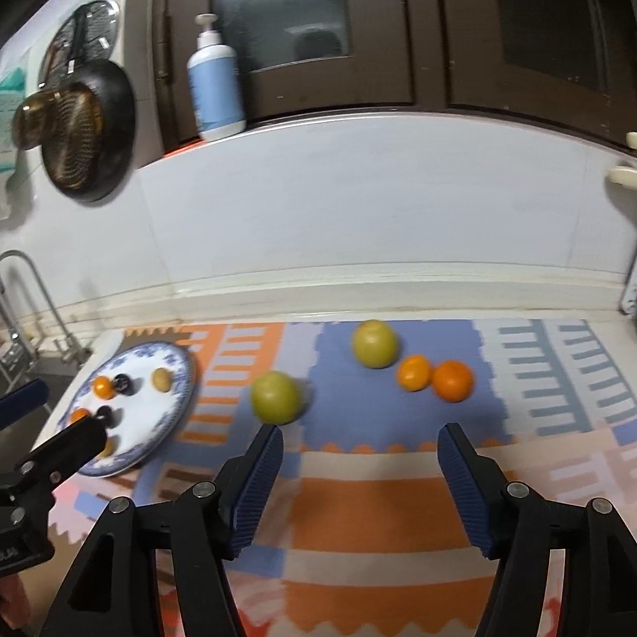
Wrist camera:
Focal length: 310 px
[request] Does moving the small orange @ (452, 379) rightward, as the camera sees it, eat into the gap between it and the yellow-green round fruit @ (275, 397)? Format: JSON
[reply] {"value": "no"}
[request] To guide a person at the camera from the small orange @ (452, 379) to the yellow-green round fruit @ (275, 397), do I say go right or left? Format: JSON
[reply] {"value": "left"}
